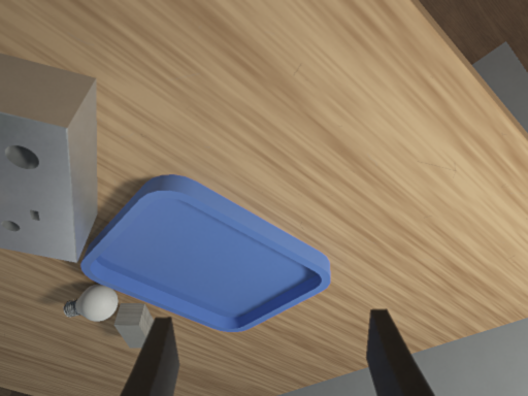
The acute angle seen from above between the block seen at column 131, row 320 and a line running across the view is 87°.
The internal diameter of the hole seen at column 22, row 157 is 0.7 inches.
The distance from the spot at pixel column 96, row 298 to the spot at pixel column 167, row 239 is 4.2 inches.
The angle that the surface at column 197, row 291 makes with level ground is 0°.
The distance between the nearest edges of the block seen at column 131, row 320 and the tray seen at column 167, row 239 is 1.3 inches.
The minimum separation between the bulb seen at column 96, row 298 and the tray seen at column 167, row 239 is 0.5 inches.
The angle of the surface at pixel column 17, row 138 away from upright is 90°.
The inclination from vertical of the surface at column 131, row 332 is 90°.
